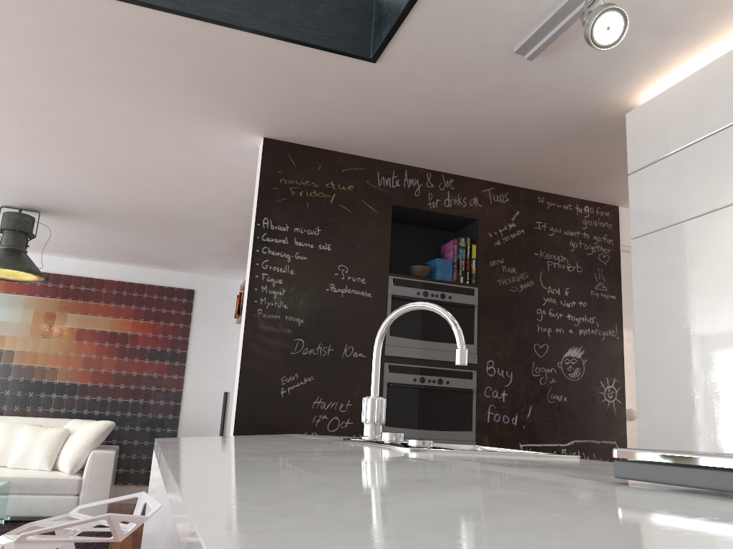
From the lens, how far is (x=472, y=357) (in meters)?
3.76

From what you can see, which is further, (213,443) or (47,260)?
(47,260)

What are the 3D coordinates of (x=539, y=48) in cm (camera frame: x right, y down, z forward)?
(70, -92, 256)

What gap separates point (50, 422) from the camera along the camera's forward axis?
587cm

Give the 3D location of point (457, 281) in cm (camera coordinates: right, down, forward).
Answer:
(56, 4, 387)

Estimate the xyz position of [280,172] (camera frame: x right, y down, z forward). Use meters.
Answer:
(-0.49, -0.58, 3.60)

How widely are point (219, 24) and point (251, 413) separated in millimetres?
1875

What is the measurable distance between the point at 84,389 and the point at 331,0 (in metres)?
5.38

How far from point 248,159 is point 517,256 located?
70.4 inches

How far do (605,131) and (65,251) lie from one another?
5.49 m

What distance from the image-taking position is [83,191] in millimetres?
4711

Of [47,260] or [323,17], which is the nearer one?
[323,17]

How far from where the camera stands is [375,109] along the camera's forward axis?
3212mm

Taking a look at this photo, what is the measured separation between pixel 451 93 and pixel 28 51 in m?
1.94

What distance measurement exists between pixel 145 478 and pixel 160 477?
536 cm

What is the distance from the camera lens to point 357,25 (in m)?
2.77

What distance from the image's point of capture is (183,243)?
5984 millimetres

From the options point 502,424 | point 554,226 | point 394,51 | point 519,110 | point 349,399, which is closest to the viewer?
point 394,51

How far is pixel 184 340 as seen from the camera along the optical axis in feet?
23.3

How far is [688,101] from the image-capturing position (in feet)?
8.60

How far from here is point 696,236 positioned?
2.49m

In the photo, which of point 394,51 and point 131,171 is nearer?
point 394,51

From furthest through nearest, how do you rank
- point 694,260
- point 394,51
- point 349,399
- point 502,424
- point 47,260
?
point 47,260 → point 502,424 → point 349,399 → point 394,51 → point 694,260
